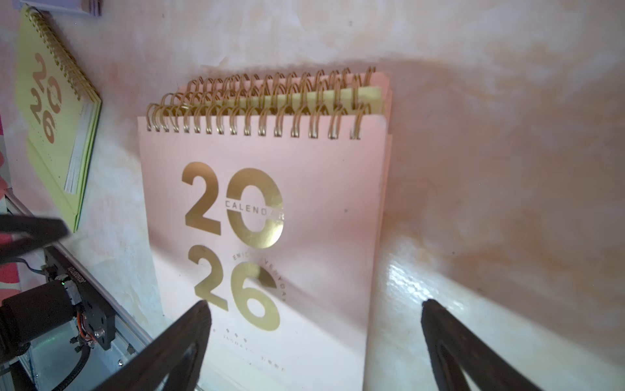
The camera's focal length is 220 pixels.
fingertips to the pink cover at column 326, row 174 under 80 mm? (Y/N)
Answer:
Y
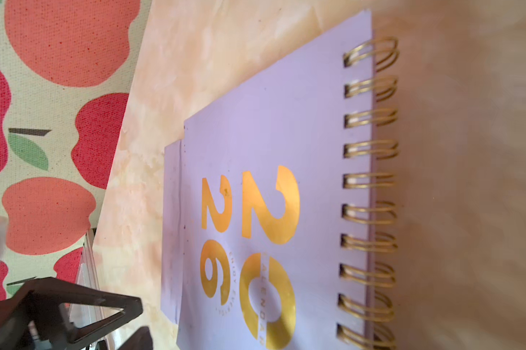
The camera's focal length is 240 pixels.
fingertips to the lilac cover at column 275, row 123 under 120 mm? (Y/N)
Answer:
Y
